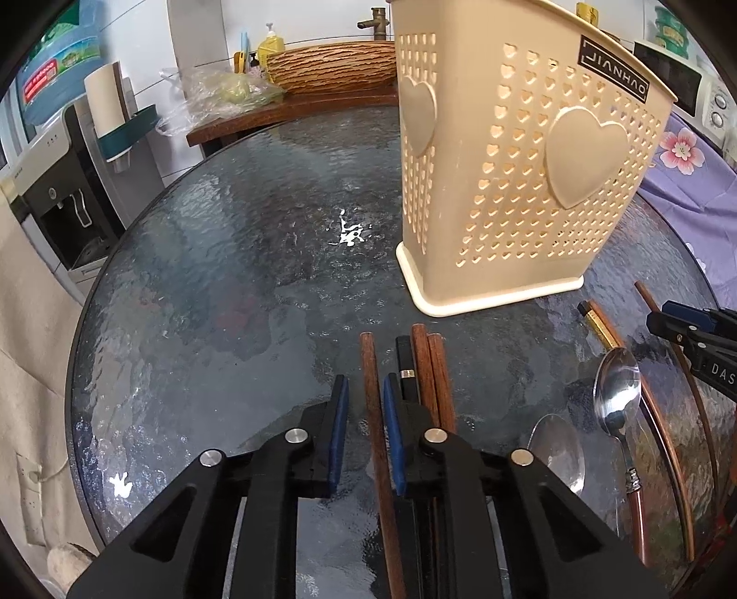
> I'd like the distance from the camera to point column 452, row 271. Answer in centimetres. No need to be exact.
13 centimetres.
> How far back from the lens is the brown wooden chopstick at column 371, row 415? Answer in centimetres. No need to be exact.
12 centimetres.
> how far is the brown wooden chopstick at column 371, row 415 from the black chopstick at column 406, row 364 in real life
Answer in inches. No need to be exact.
1 inch.
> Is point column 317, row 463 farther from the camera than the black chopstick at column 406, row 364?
No.
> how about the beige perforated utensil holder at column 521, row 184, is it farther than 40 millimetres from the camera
Yes.
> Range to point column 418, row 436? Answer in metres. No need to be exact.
0.08 metres.
